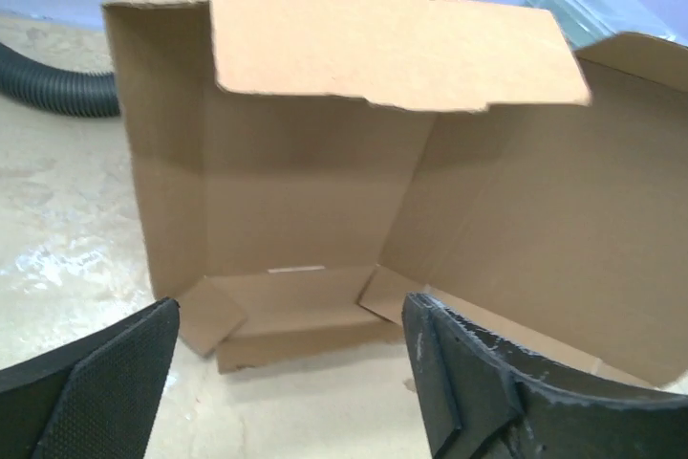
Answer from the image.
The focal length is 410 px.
Taken left-right from the claw, the black corrugated hose near column 63, row 91 is located 25.8 cm left.
In the pointing direction, the distance still to close between the jaws and the black corrugated hose near column 63, row 91 is 31.3 cm.
Depth-wise, along the approach, the box near column 381, row 158 lies in front of the fingers by 18.9 cm.
The sideways correction needed to align the end effector with the box near column 381, row 158 is 6.0 cm right.
